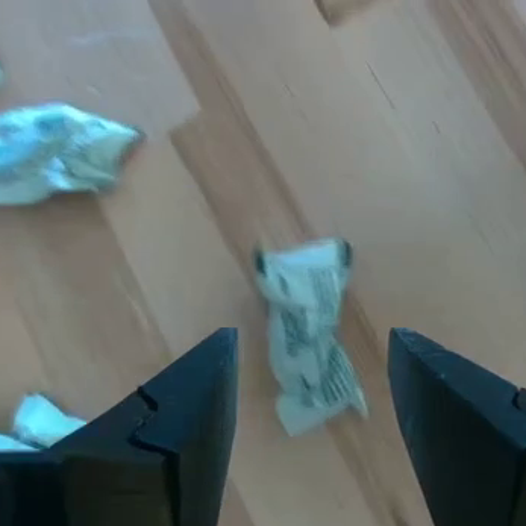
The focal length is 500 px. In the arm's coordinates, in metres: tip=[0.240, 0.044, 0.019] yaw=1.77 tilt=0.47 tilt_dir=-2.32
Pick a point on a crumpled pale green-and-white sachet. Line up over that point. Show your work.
Crumpled pale green-and-white sachet: pixel (308, 353)
Where the gripper would land: (341, 341)
Offset right in the picture ≈ -0.008 m
Offset up in the picture ≈ -0.004 m
Picture right, in the arm's axes = (cos(yaw), sin(yaw)) = (cos(1.77), sin(1.77)) = (-0.198, 0.980)
Picture up, in the arm's axes = (-sin(yaw), cos(yaw)) = (-0.980, -0.198)
Move = offset right × picture right + offset up × picture up = -0.008 × (-0.198, 0.980) + (-0.004) × (-0.980, -0.198) = (0.006, -0.007) m
Target = tip + move = (0.240, 0.044) + (0.006, -0.007) = (0.246, 0.037) m
Distance to move = √(0.006² + (-0.007)²) = 0.009 m
Lined up to begin with (within 0.02 m)? 0.009 < 0.02, so yes
